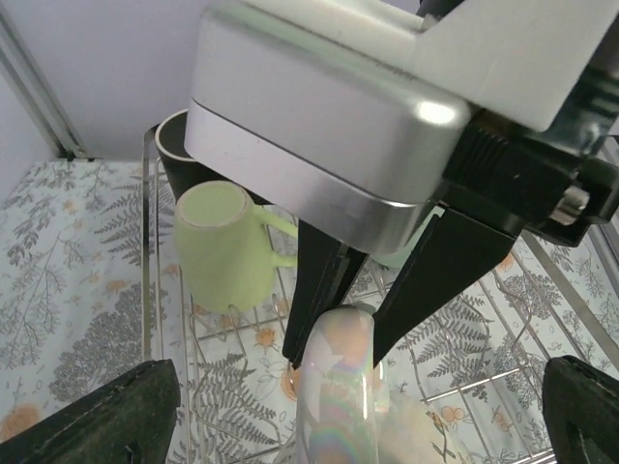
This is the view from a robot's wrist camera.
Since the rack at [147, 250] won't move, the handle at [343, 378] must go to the left in the image to meet it.
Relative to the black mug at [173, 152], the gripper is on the right.
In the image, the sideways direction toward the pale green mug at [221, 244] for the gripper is left.
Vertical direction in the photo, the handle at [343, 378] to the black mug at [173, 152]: up.
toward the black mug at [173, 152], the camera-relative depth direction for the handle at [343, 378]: farther
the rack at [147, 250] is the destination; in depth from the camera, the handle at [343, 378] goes farther
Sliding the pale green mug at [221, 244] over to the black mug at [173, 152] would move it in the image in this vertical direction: up.
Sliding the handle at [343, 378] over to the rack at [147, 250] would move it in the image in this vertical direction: up.
